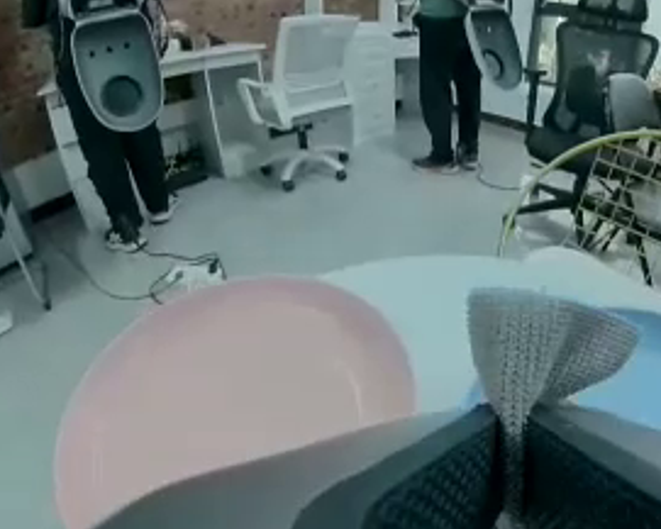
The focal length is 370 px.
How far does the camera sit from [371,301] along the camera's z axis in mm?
347

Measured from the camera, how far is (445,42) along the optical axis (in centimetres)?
170.7

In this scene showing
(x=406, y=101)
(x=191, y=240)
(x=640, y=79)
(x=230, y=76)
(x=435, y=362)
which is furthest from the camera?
(x=406, y=101)

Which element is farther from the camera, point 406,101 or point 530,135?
point 406,101

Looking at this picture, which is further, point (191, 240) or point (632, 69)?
point (191, 240)

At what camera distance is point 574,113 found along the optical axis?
132.5 cm

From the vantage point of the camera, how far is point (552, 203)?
1399 millimetres

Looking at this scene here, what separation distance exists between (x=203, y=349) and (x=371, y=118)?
8.057 ft

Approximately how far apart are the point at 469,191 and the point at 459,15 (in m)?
0.962

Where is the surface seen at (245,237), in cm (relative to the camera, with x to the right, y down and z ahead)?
(-38.1, -11.5, 176.5)

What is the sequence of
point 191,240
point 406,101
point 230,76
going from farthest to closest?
point 406,101
point 230,76
point 191,240

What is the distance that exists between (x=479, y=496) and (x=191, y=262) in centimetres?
164.9

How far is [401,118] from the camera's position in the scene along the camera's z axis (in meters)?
2.963

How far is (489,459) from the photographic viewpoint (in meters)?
0.079

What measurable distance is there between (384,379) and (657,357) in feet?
0.681

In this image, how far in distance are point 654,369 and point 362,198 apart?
177.7 cm

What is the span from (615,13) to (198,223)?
2.242 metres

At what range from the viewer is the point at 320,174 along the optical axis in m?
2.194

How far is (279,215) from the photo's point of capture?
1881mm

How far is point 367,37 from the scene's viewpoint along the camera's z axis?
2.193 meters

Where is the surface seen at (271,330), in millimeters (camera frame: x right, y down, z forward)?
(-49, 53, 325)

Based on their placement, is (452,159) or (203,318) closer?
(203,318)

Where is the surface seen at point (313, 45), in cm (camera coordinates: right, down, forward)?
(-15.0, -103.1, 168.5)
